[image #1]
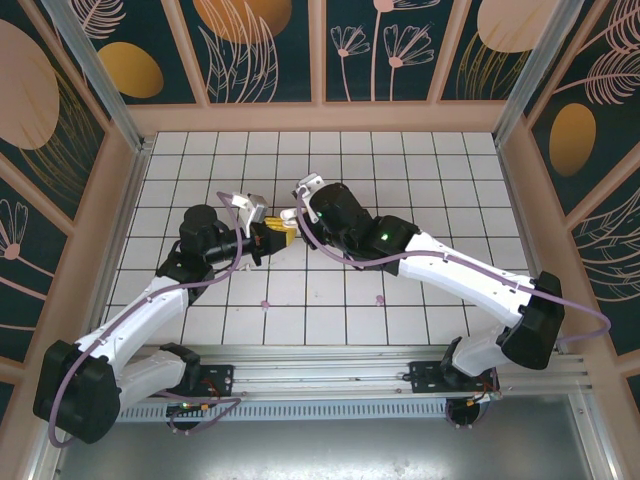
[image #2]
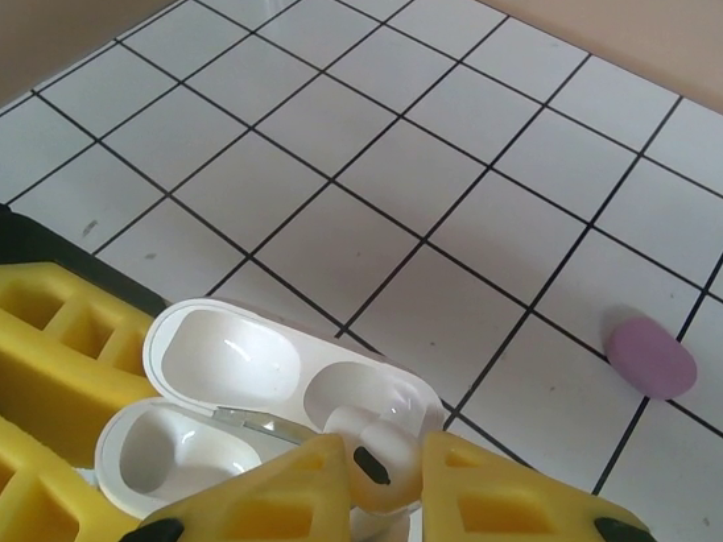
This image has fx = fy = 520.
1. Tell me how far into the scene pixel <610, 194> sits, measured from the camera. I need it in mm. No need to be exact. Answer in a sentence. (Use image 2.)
I'd say 445 mm.
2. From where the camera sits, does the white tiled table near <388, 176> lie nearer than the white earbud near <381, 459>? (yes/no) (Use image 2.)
No
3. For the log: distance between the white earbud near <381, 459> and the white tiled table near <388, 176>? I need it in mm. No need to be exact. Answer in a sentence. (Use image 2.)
It's about 390 mm.
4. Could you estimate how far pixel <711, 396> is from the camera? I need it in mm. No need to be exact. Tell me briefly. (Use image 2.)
Maybe 356 mm.
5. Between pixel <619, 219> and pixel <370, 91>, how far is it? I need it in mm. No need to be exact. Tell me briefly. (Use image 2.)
About 260 mm, straight-line.
